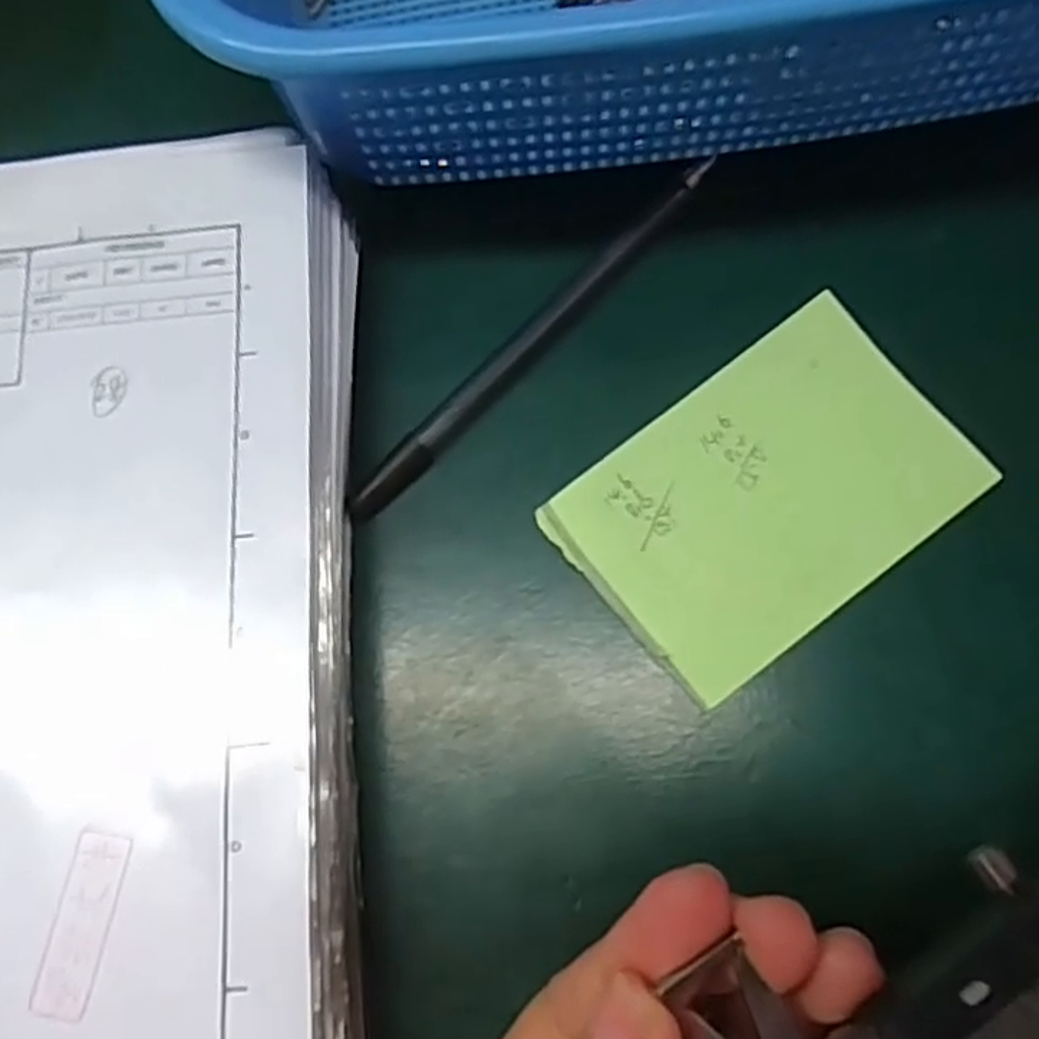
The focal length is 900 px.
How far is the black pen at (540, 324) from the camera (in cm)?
24.8
